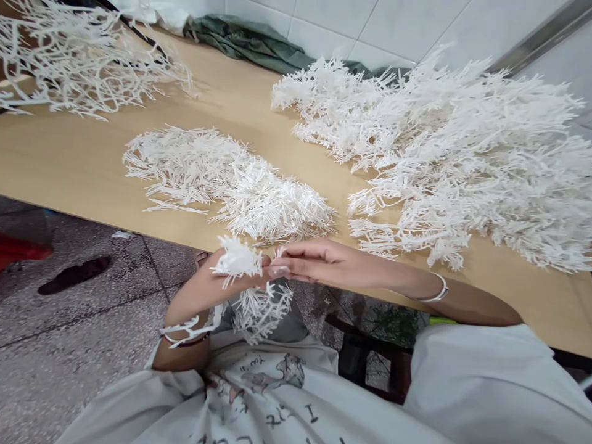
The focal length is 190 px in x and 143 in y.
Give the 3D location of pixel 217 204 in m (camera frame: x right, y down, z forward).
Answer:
(-0.110, -0.032, 0.258)

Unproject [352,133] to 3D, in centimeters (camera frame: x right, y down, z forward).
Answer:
(9.8, -21.0, 35.7)

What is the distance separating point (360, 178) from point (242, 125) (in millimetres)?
255

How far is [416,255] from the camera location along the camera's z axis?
32.3cm

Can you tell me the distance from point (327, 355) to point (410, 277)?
0.294 m

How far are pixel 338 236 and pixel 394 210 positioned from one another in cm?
14.0

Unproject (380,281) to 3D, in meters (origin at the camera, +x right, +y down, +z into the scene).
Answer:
(0.070, 0.066, 0.171)

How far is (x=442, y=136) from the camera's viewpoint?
32.8cm

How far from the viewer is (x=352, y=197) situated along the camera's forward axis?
12.28 inches

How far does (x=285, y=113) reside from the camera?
0.398m

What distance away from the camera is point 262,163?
0.277 m

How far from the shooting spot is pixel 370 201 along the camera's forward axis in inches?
12.76

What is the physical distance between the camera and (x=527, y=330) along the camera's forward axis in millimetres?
228

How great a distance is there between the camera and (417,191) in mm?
353

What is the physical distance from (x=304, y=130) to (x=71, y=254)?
3.907 feet

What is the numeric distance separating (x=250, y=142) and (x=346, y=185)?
0.663 feet

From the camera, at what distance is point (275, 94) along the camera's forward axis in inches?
14.76

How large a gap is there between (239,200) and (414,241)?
0.911 ft
